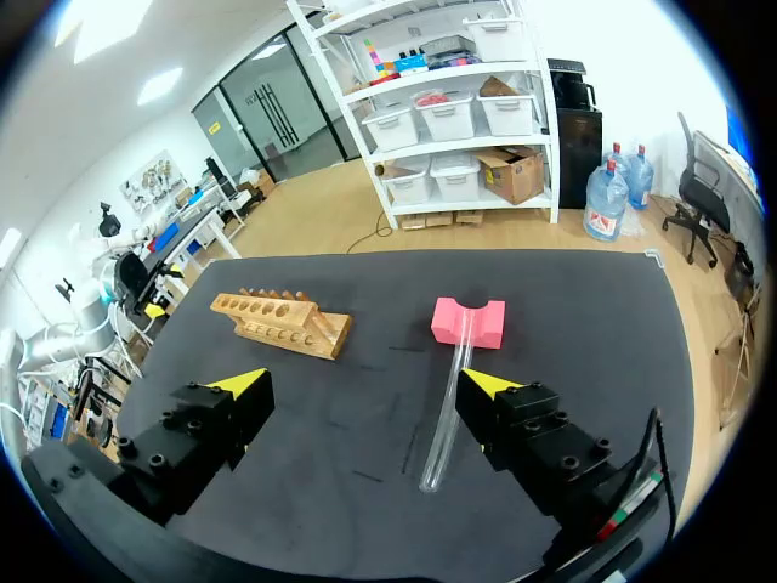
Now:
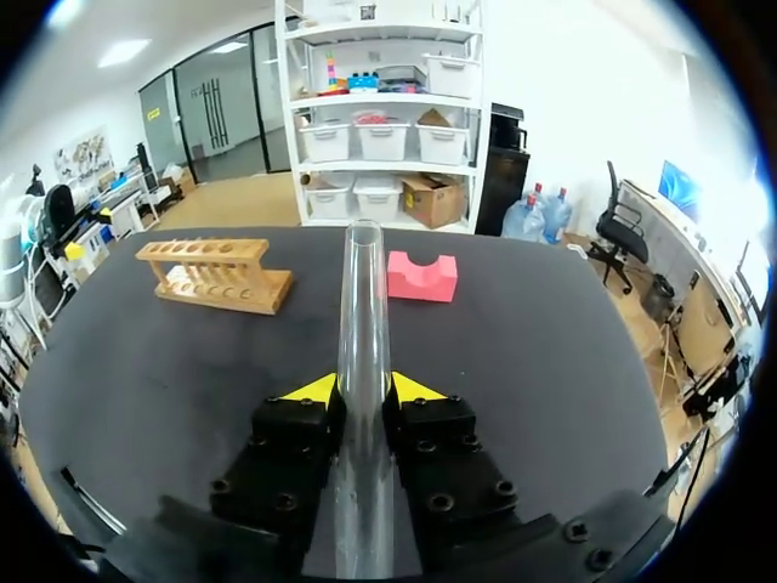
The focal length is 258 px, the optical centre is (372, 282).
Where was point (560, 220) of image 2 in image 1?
[643, 183]
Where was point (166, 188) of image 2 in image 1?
[246, 193]
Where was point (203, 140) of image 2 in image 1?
[272, 140]
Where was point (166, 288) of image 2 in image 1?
[243, 329]
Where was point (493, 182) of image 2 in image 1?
[570, 147]
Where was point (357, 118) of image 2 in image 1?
[416, 100]
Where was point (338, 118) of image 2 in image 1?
[398, 101]
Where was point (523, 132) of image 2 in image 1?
[589, 87]
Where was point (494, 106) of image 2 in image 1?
[552, 62]
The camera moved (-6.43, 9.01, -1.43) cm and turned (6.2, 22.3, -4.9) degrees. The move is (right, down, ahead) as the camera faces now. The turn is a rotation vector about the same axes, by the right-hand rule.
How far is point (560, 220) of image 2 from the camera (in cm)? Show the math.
Match in image 1: (643, 183)
Lens distortion: too large to triangulate
Depth ≈ 156.9 cm
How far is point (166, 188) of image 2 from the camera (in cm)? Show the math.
Match in image 1: (246, 193)
Lens distortion: too large to triangulate
Depth ≈ 259.5 cm
